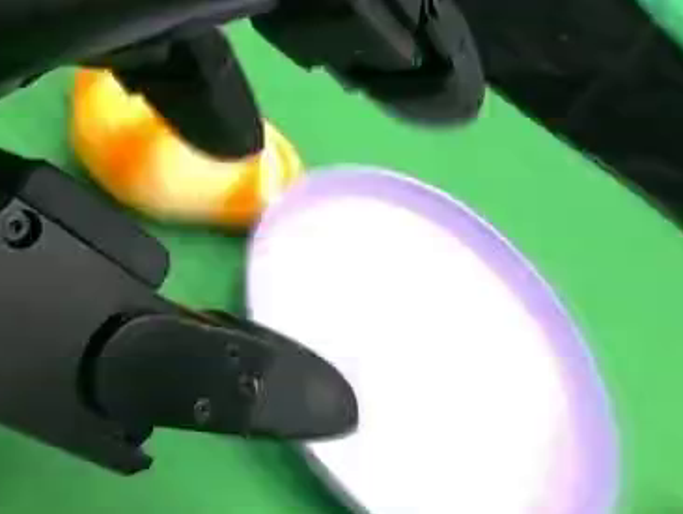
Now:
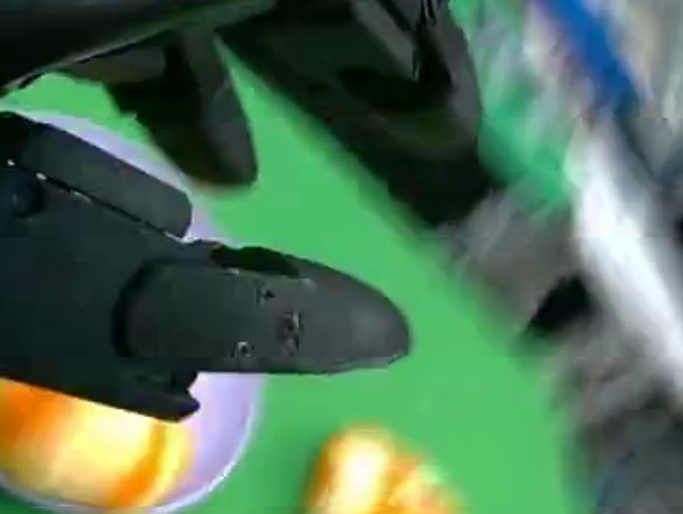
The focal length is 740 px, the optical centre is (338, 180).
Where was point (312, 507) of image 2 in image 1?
out of view
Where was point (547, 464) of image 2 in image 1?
out of view
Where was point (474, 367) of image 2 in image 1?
out of view
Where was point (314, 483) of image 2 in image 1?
out of view
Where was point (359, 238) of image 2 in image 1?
out of view
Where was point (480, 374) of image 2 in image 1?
out of view
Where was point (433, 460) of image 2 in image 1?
out of view
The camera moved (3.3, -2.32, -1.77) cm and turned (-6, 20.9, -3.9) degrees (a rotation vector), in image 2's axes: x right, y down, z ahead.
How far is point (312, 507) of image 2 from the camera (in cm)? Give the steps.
In image 1: out of view, so can't triangulate
Depth ≈ 36.9 cm
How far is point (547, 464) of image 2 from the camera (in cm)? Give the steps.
In image 1: out of view, so can't triangulate
Depth ≈ 63.5 cm
